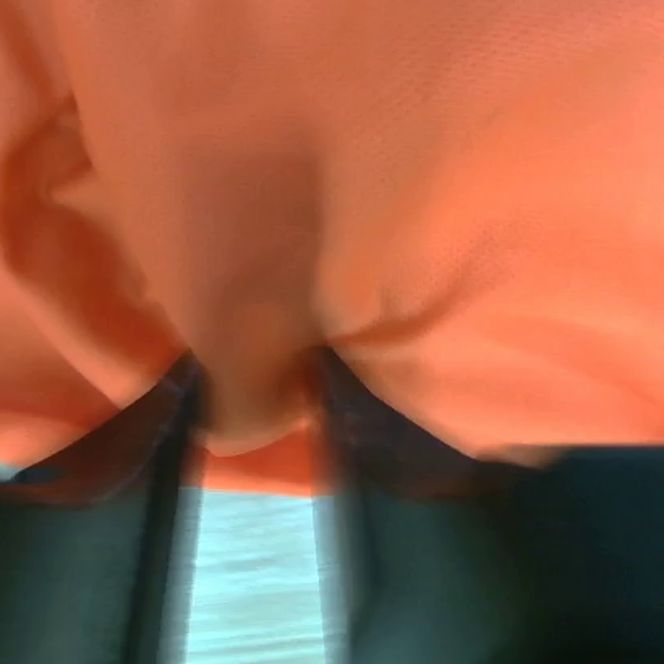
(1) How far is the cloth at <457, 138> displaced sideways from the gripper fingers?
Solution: 1.7 inches to the right, approximately.
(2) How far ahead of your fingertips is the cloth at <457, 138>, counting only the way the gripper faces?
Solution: Roughly 1.3 inches ahead of the tips.
